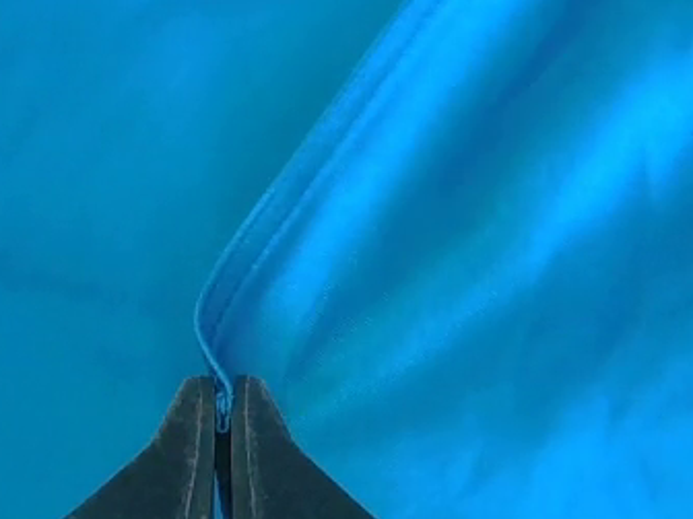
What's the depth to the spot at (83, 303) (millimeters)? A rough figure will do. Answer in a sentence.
The camera's distance to the spot at (83, 303) comes out to 239 millimeters.
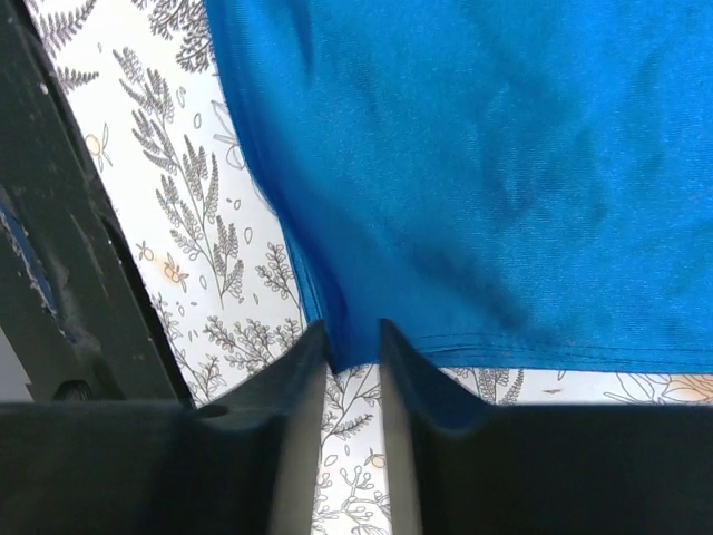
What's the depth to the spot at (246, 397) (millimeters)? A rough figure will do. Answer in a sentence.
The camera's distance to the spot at (246, 397) comes out to 81 millimeters.
